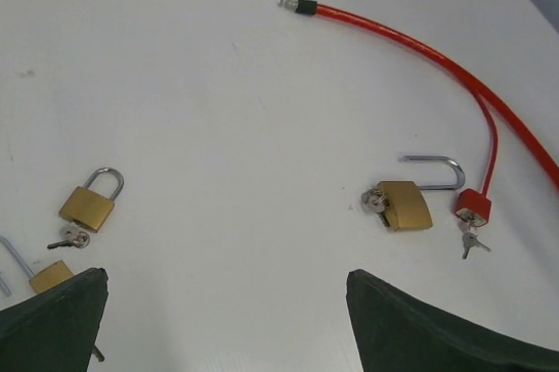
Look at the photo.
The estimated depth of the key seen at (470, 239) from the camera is 433mm.
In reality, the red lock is 37mm wide.
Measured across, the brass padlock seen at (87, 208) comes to 36mm.
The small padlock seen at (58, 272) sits 320mm from the camera.
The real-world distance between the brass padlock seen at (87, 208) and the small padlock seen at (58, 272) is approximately 60mm.
